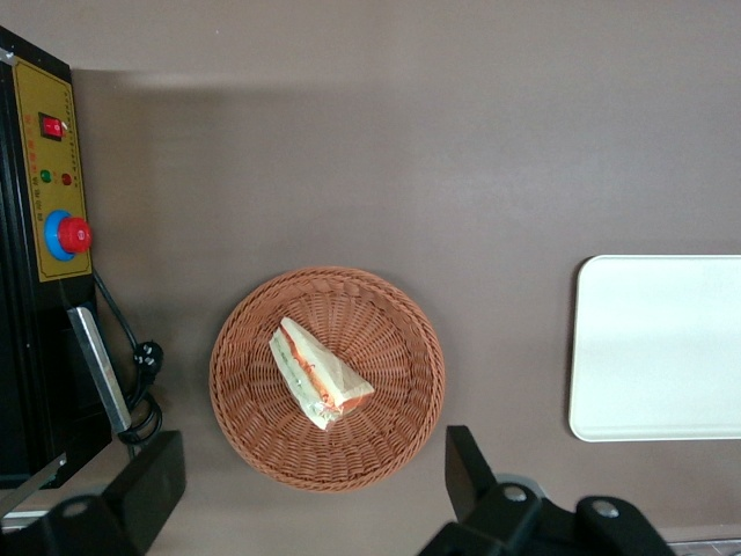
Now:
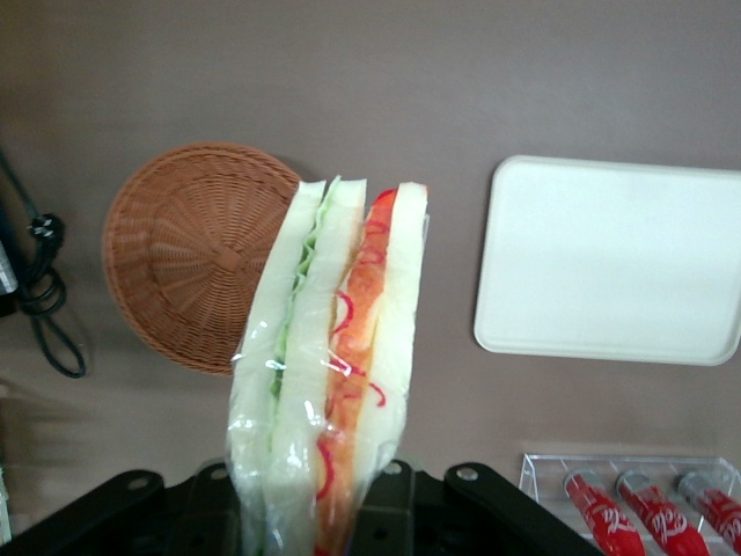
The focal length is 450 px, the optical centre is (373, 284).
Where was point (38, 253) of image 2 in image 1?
[138, 380]
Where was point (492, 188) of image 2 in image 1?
[577, 286]
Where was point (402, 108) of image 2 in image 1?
[488, 219]
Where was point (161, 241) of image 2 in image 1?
[259, 360]
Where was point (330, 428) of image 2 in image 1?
out of view
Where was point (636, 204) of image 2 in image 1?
[711, 290]
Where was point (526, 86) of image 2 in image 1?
[600, 191]
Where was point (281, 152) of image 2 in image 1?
[375, 266]
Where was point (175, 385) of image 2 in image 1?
[270, 502]
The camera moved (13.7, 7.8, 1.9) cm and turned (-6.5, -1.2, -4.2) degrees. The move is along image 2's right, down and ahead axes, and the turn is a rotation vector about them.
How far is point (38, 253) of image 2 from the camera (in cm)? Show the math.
Same point in image 1: (138, 380)
Lens distortion: small
Corrected for the turn = (138, 380) rotated by (6.5, 1.2, 4.2) degrees = (149, 310)
Parallax in x = 149 − 38 = 111 px
Pixels from centre = 149 − 373 = -224 px
Depth = (focal length × move right − pixels from centre × move ahead) ÷ parallax = (450 × 13.7 − (-224) × 1.9) ÷ 111 = (6165 − (-425.6)) ÷ 111 = 6590.6 ÷ 111 = 59.4 cm
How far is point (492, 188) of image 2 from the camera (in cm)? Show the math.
Same point in image 1: (577, 286)
Lens distortion: small
Corrected for the turn = (577, 286) rotated by (6.5, 1.2, 4.2) degrees = (591, 250)
Parallax in x = 591 − 492 = 99 px
Pixels from centre = 591 − 373 = 218 px
Depth = (focal length × move right − pixels from centre × move ahead) ÷ parallax = (450 × 13.7 − 218 × 1.9) ÷ 99 = (6165 − 414.2) ÷ 99 = 5750.8 ÷ 99 = 58.1 cm
